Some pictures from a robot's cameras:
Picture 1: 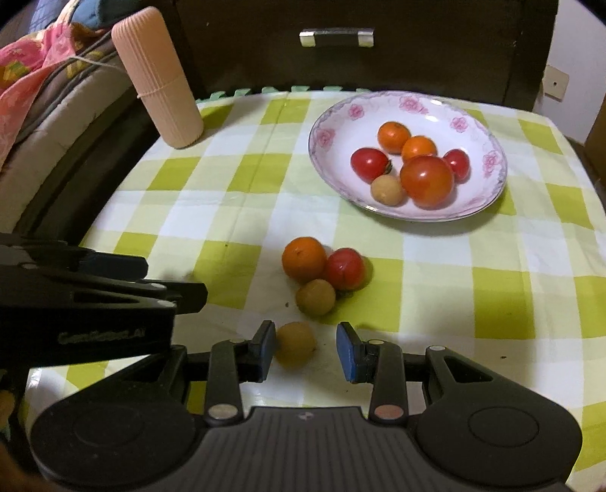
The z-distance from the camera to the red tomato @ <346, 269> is 18.3 centimeters.
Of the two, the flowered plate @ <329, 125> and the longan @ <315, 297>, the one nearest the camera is the longan.
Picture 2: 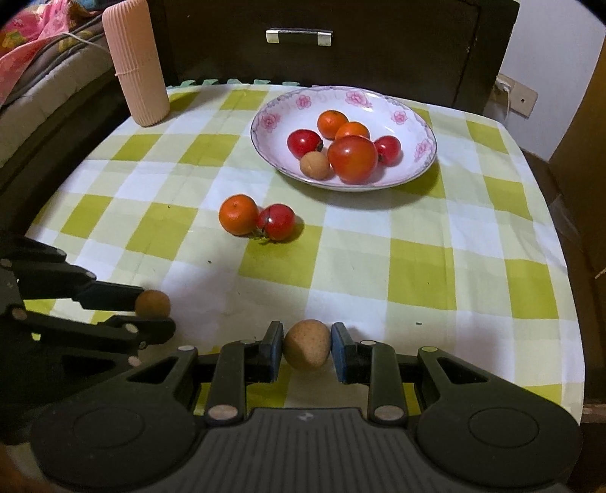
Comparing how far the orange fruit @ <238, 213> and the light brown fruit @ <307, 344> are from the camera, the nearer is the light brown fruit.
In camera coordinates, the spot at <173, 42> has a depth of 31.3 centimeters.
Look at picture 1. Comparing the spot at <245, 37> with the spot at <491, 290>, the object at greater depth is the spot at <245, 37>.
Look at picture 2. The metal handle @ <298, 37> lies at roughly 27.9 centimeters from the camera.
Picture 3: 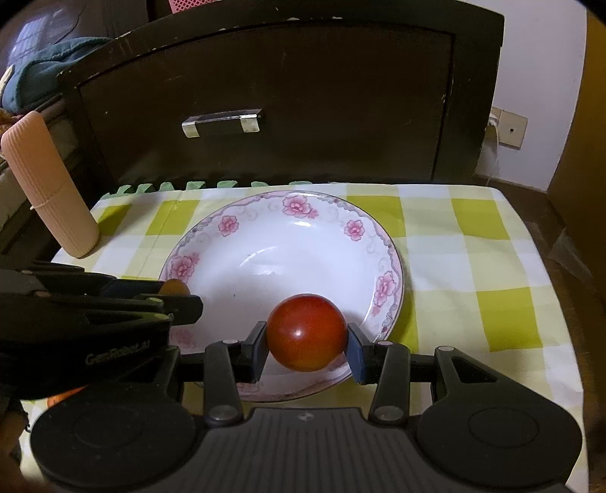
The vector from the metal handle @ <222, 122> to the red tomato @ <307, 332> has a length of 23.2 centimeters.
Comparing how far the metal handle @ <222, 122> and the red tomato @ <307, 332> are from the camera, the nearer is the red tomato.
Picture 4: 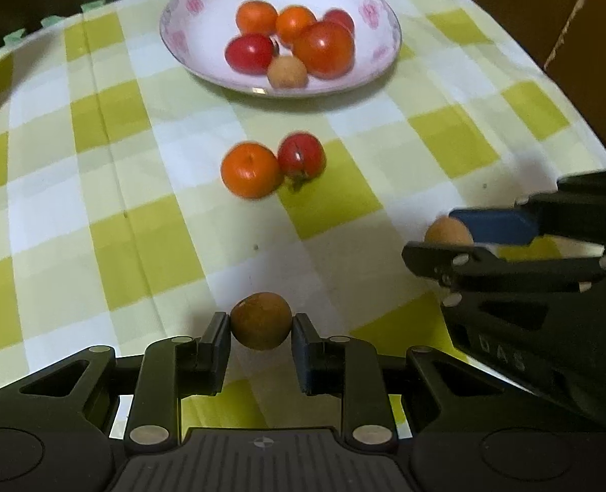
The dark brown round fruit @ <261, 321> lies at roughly 14.0 centimeters from the camera.
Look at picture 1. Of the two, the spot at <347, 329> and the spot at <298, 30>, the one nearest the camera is the spot at <347, 329>.
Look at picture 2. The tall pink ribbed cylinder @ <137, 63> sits 22.3 centimeters from the camera.
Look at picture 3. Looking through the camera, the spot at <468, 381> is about 7.2 centimeters away.
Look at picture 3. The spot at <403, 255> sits 22.8 centimeters from the camera.
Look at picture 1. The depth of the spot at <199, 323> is 19.8 centimeters.
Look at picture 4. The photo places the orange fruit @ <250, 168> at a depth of 19.5 centimeters.
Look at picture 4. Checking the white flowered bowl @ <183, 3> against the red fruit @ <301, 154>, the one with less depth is the red fruit.
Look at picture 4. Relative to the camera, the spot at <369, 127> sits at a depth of 24.5 centimeters.
